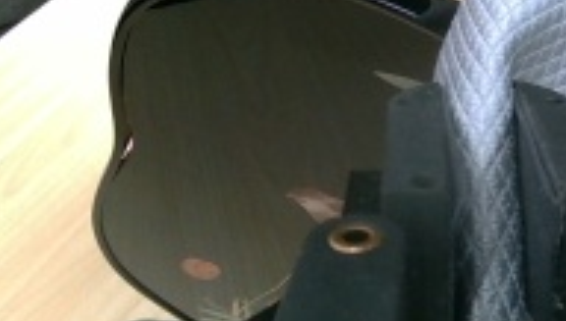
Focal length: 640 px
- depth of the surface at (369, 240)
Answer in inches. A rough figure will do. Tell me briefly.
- From the viewpoint of this photo, the surface at (369, 240) is 3 inches away.
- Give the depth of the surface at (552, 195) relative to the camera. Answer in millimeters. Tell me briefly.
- Looking through the camera, the surface at (552, 195) is about 73 millimeters away.
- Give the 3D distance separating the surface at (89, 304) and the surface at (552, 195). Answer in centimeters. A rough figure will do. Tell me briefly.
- The surface at (552, 195) lies at a distance from the surface at (89, 304) of about 35 centimeters.
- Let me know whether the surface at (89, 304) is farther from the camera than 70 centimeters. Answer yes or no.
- No.
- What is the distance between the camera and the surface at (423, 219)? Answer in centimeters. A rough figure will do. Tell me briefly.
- Looking through the camera, the surface at (423, 219) is about 8 centimeters away.
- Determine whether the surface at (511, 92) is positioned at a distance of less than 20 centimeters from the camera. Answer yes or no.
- Yes.
